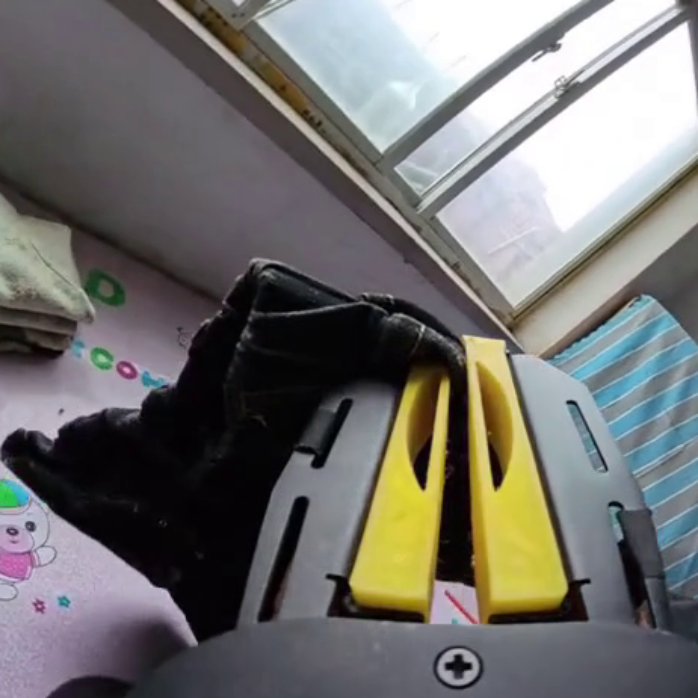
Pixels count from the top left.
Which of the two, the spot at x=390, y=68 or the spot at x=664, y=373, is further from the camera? the spot at x=664, y=373
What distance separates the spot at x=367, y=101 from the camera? 4.1 feet
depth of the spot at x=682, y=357 4.9 feet
